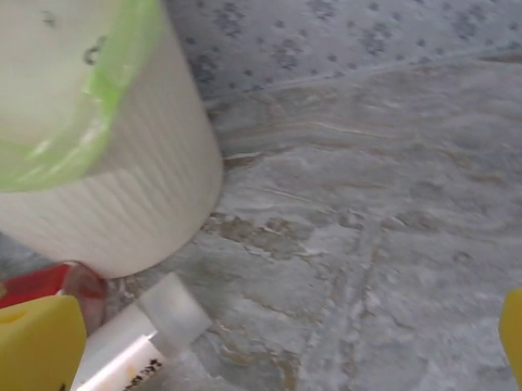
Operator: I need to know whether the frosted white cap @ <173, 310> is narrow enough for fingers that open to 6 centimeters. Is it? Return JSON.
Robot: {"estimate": true}
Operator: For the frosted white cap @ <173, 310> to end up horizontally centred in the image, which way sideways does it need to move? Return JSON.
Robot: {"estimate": "right"}
